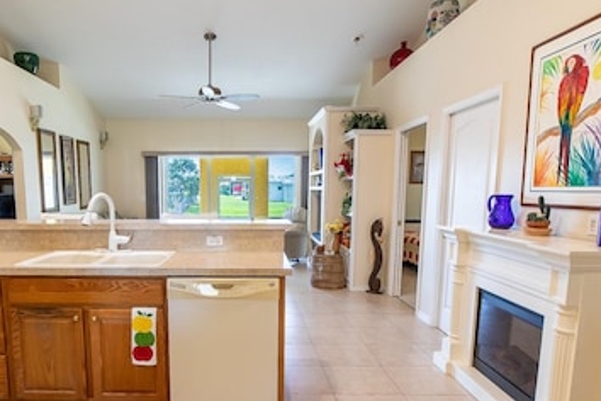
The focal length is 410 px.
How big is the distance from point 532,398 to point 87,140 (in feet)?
22.7

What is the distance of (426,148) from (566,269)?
8.27ft

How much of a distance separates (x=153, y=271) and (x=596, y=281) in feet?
6.73

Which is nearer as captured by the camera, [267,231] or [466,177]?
[267,231]

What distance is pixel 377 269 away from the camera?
529 centimetres

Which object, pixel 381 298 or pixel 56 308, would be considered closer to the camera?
pixel 56 308

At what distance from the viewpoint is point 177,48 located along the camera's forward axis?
5.51 m

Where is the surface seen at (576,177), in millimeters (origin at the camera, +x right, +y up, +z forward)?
(1416, 97, 2431)

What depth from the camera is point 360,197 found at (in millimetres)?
5194

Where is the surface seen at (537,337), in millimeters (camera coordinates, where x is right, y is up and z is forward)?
(1215, -738, 2310)

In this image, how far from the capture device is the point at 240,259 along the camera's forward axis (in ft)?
7.67

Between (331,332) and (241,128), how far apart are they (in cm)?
497

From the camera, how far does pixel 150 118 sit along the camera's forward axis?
762cm

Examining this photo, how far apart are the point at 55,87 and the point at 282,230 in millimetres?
4868

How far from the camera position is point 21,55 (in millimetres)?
4967

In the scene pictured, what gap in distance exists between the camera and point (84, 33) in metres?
5.02

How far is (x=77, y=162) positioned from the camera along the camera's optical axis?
6332 mm

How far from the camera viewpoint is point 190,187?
806 centimetres

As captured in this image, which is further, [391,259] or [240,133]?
[240,133]

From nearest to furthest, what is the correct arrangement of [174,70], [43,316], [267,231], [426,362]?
[43,316] → [267,231] → [426,362] → [174,70]

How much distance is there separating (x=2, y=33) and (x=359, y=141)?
15.0 ft

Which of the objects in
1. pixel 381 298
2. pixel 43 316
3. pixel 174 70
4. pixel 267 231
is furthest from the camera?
pixel 174 70

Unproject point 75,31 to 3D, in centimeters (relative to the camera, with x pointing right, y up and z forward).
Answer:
(-282, 206, 497)
